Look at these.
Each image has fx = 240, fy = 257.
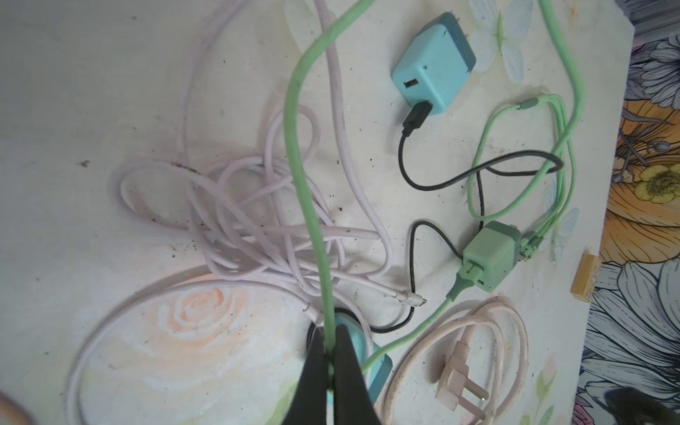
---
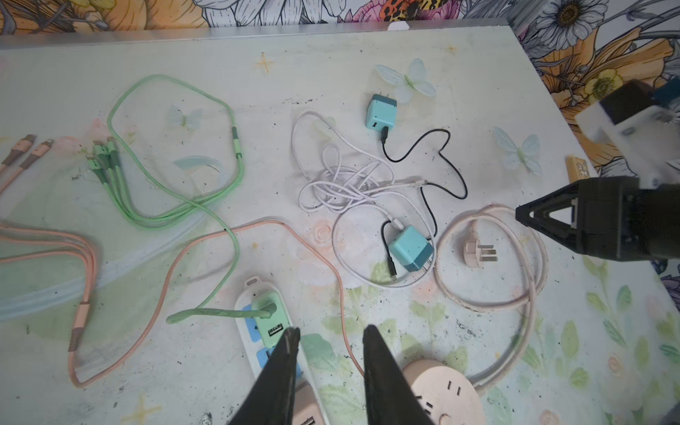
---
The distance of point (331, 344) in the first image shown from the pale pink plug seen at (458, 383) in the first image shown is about eighteen centimetres.
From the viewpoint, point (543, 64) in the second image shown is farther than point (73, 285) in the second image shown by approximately thirty-five centimetres.
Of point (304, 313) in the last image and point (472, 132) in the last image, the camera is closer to point (304, 313) in the last image.
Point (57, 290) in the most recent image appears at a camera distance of twenty-three centimetres.
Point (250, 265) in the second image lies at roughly twenty-nine centimetres from the camera.
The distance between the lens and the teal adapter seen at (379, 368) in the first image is sixteen centimetres.
